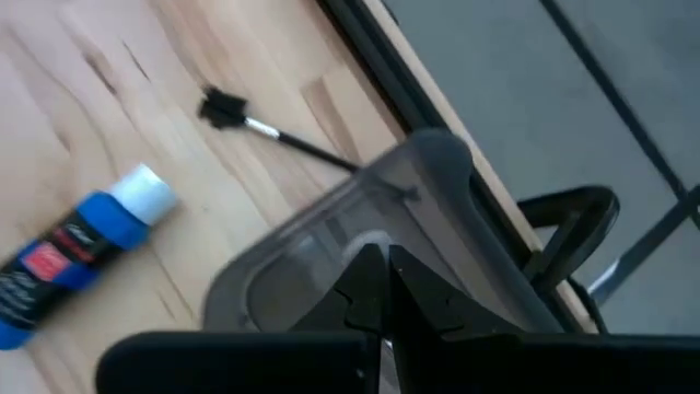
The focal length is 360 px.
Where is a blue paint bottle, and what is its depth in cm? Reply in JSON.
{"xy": [77, 254], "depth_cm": 16.3}
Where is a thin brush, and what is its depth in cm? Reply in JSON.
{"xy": [275, 131], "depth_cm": 22.6}
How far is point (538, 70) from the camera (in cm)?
143.7
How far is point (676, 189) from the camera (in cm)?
150.7
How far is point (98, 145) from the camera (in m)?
0.202
